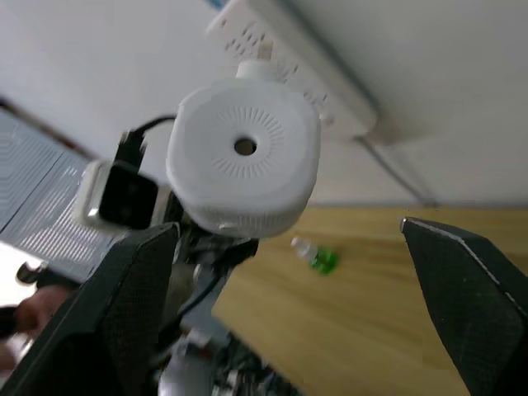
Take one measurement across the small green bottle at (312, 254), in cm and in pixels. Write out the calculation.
Actual size ≈ 7.9 cm
Edge pixels: (291, 244), (335, 266)
Size in pixels = √((335 − 291)² + (266 − 244)²) = 49 px
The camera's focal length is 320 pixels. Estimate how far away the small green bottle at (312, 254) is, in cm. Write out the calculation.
Distance from the camera = focal length × actual size / size in pixels = 320 × 7.9 / 49 = 51.6 cm
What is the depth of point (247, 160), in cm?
11.9
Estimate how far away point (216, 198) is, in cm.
11.2
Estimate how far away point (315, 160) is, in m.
0.120
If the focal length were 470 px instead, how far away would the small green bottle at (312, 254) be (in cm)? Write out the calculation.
Distance from the camera = focal length × actual size / size in pixels = 470 × 7.9 / 49 = 75.8 cm
